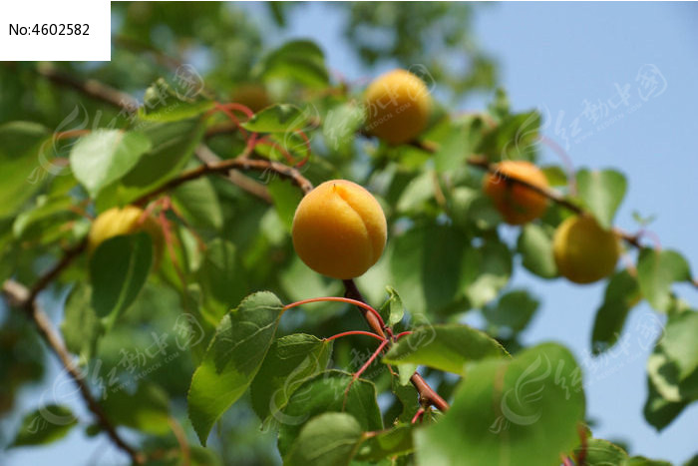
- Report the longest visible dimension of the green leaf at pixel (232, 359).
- 6.2 centimeters
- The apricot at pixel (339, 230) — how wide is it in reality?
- 4.0 centimeters
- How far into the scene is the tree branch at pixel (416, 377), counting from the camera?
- 36.9 centimeters
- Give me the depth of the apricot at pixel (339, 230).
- 39.4 centimeters
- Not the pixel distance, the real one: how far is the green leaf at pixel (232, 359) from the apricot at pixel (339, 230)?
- 7.0 centimeters
